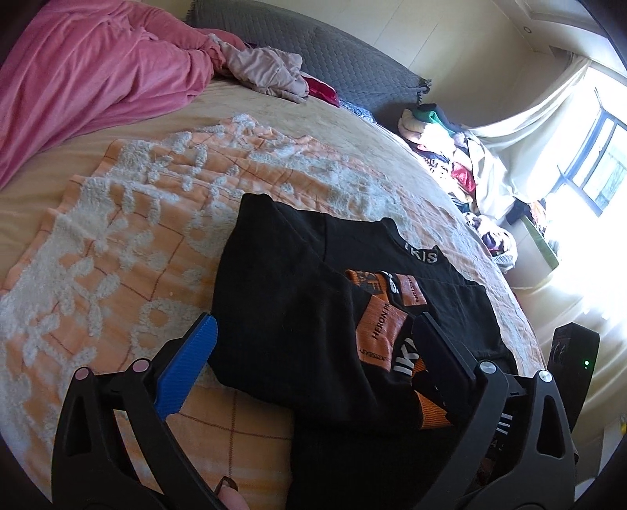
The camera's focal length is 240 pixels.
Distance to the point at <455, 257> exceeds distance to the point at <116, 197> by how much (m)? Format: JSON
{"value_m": 0.301}
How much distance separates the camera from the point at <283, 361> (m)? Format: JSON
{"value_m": 0.139}
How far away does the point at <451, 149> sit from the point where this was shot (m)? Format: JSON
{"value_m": 1.499}
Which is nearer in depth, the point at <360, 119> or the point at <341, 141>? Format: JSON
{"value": "point at <341, 141>"}
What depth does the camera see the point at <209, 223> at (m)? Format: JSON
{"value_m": 0.226}
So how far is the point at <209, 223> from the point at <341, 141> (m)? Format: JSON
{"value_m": 0.650}
